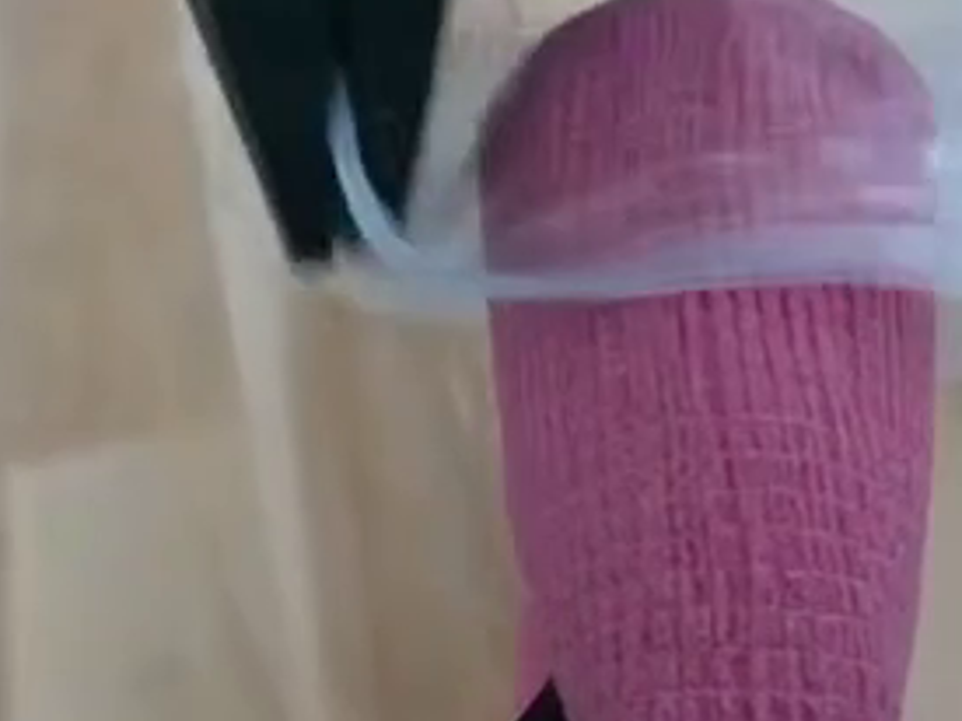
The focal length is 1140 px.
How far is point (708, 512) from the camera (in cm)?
8.1
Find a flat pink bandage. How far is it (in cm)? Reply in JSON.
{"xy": [711, 498], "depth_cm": 8.2}
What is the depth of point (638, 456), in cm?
8.4
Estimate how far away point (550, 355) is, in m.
0.091
